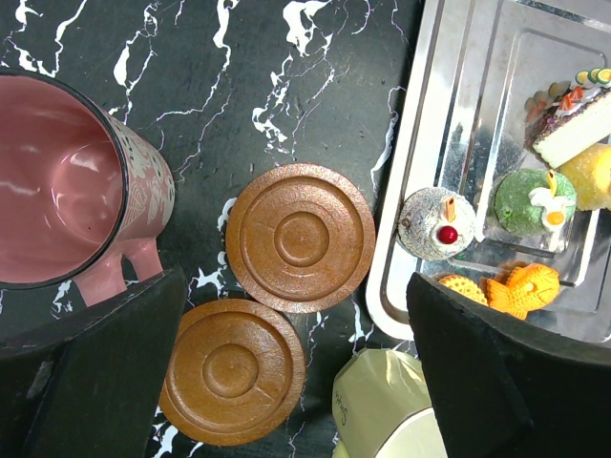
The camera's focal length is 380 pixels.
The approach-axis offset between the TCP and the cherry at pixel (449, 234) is 3.3 inches.
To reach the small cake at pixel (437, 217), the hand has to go right.
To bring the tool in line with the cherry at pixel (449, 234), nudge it right.
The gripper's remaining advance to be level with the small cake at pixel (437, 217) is 3.8 inches.
